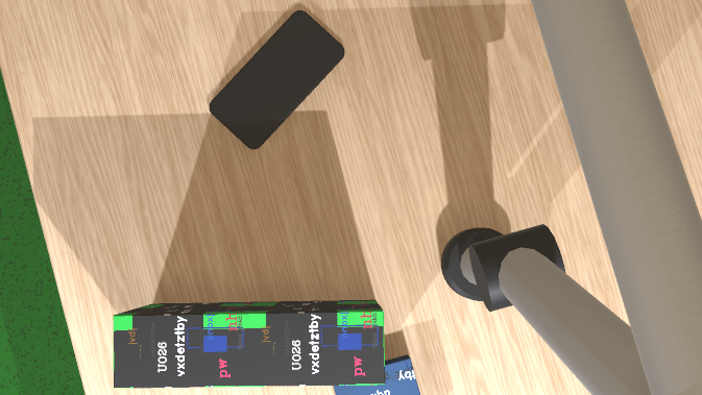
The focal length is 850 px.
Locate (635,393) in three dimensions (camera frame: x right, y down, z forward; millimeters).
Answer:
(134, 93, 406)

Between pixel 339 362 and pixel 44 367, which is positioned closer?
pixel 339 362

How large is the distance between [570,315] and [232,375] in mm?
308

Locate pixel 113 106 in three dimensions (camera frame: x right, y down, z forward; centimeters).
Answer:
(-24.5, -9.4, 86.4)

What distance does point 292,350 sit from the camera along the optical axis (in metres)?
0.70

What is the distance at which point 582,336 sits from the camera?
0.48 m

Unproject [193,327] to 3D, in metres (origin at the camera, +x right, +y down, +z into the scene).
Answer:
(-0.131, 0.109, 0.700)

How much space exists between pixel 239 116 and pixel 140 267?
184mm

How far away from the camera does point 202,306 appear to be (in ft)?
2.58

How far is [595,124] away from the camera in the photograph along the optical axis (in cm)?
39.4

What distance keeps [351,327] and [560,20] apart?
36.1 cm

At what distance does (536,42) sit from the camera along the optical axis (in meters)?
0.88

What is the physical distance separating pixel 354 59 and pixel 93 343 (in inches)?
15.49

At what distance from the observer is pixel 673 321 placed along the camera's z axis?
0.36 metres

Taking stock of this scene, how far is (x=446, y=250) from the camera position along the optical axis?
829 mm

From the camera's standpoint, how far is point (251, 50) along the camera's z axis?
0.87 m

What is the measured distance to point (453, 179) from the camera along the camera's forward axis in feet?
2.84

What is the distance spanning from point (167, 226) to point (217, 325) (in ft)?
0.63

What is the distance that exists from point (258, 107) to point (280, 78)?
0.04m
